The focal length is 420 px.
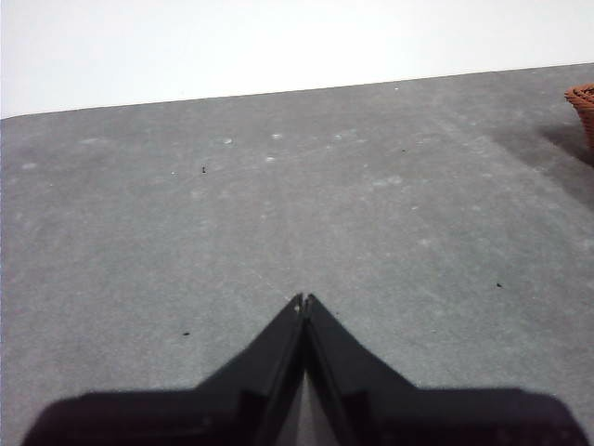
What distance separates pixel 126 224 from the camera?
387 mm

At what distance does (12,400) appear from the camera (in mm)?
238

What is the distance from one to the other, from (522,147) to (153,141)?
45.3 centimetres

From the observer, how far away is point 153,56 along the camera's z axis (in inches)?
25.41

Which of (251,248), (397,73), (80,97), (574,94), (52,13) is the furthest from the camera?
(397,73)

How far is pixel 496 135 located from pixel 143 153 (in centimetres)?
43.5

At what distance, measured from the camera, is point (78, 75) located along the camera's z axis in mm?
640

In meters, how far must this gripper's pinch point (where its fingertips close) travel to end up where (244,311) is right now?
0.166

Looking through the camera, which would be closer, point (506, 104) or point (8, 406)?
point (8, 406)

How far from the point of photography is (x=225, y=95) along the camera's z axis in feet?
2.285

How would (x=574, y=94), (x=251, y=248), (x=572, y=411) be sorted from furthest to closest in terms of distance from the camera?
(x=574, y=94) → (x=251, y=248) → (x=572, y=411)

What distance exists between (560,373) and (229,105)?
1.860ft

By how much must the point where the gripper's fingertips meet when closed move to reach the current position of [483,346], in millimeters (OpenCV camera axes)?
(109, 48, 126)

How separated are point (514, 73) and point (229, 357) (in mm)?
720

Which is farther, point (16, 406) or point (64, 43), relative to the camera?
point (64, 43)

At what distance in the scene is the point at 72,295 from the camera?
31.1cm

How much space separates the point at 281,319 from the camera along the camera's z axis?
11.2 centimetres

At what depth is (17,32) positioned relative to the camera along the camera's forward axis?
59.5cm

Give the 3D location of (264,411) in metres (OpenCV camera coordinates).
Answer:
(-0.007, 0.032, 0.072)

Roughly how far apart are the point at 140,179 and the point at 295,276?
0.788 feet

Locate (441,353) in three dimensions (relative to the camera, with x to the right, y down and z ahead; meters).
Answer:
(0.083, 0.078, 0.255)

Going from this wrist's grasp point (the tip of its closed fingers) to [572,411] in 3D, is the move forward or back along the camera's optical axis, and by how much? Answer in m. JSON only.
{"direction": "forward", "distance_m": 0.088}

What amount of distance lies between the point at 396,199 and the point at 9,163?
459 mm

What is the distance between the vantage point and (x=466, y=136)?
1.723 ft

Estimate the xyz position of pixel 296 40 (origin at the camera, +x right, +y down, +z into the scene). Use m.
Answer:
(-0.012, -0.291, 0.673)

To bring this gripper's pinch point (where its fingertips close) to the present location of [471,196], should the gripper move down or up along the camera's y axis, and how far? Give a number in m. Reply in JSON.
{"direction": "up", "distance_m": 0.053}

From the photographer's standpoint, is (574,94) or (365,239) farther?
(574,94)
